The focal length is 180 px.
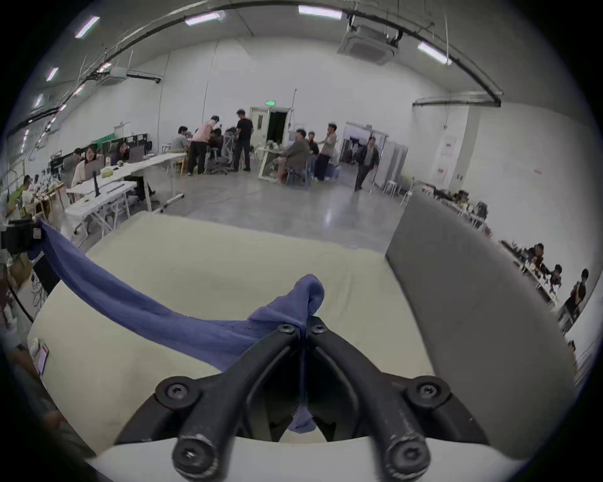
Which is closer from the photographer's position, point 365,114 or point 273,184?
point 273,184

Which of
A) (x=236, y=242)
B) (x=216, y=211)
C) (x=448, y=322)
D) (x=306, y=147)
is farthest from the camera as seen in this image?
(x=306, y=147)

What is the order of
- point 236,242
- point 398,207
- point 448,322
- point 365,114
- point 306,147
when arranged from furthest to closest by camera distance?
point 365,114, point 398,207, point 306,147, point 236,242, point 448,322

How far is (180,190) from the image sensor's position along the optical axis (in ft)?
9.22

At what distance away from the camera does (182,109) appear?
4.81 metres

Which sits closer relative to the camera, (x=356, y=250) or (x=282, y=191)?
(x=356, y=250)

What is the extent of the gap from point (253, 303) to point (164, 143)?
28.880 ft

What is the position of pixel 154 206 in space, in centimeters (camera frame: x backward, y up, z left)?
(-211.3, 52.9, 226.1)

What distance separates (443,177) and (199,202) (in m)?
8.04

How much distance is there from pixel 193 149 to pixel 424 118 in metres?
8.12

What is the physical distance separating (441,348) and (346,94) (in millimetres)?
7216

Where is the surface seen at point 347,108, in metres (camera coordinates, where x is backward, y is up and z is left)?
(-5.132, 4.763, -1.663)

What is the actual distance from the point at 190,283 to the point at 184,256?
211 millimetres

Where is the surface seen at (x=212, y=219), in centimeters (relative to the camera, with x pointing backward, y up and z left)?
(-216.7, 29.2, 117.7)

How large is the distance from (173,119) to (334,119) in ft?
21.39

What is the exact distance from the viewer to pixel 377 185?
6186 millimetres

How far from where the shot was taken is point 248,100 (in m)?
4.97

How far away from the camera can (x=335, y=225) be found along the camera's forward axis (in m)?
2.68

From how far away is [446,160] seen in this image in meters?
5.07

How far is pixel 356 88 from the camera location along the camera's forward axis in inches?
183.30

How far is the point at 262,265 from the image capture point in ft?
2.92

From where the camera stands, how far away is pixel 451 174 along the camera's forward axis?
491.9 centimetres

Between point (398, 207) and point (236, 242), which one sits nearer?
point (236, 242)
